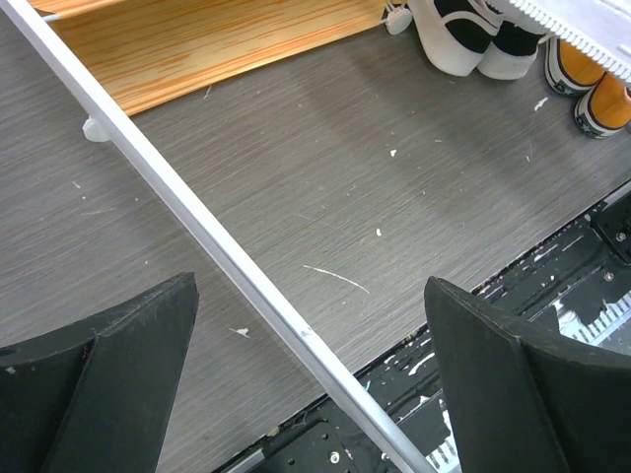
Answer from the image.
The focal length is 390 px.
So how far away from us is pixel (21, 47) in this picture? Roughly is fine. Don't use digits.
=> forty-five centimetres
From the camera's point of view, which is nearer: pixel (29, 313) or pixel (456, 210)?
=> pixel (29, 313)
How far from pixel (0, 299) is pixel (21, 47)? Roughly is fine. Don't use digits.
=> thirty centimetres
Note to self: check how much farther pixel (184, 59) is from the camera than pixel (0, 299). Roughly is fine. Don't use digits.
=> eight centimetres
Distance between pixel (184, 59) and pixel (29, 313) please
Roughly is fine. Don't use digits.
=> thirty-three centimetres
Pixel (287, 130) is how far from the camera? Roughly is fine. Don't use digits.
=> forty-seven centimetres
